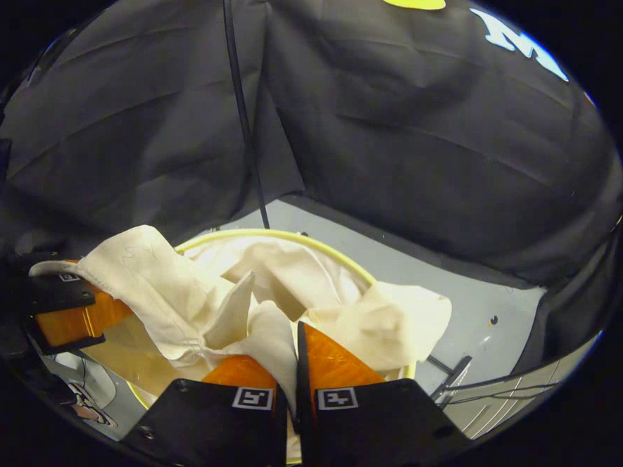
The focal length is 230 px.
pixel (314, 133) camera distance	83 cm
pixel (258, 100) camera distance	76 cm
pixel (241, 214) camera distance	104 cm
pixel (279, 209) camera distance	107 cm
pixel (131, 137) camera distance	64 cm
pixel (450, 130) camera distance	57 cm
